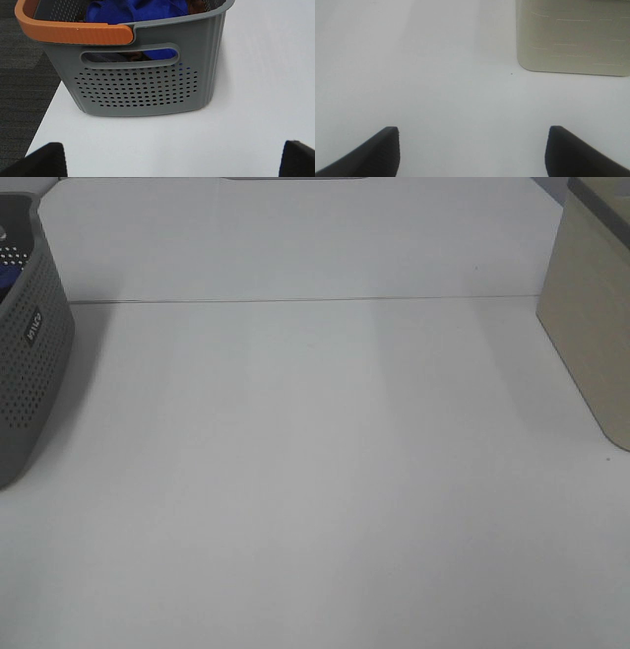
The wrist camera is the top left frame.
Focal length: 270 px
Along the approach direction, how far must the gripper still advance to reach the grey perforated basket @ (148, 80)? Roughly 25 cm.
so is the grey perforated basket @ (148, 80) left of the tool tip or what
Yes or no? Yes.
